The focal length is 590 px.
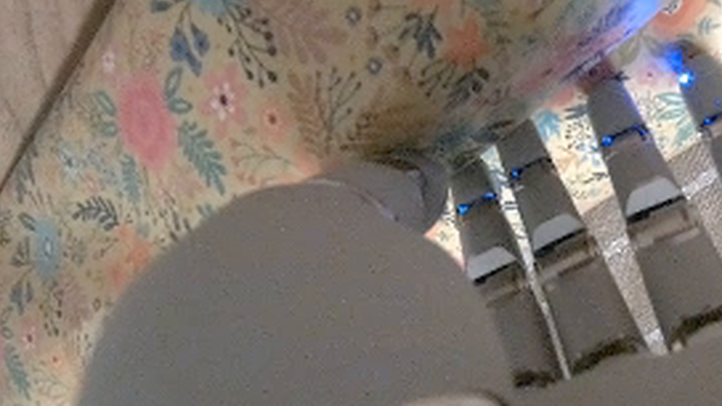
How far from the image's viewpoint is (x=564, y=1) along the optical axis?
0.099 metres

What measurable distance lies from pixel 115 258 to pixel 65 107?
3.7 cm

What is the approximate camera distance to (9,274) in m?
0.202

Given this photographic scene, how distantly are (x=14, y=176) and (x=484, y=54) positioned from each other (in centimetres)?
14.3

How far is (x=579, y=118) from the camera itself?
0.406 ft

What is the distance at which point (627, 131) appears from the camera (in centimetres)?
10.9

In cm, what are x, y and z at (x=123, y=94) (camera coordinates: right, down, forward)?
(-5.1, -2.3, 15.1)

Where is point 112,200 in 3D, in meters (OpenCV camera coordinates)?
(-0.059, -0.001, 0.167)

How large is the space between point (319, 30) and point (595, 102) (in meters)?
0.057

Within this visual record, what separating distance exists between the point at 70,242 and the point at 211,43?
7.8 centimetres

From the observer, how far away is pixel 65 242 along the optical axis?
0.601 feet

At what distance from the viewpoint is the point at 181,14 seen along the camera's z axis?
134 millimetres

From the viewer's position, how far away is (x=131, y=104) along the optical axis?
151 millimetres

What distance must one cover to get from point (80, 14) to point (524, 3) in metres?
0.107

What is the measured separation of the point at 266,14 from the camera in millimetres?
123

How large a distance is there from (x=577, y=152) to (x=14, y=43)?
0.132 metres

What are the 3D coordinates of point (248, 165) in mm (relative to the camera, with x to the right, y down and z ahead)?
(-23, -8, 140)

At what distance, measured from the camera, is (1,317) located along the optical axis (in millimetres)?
211
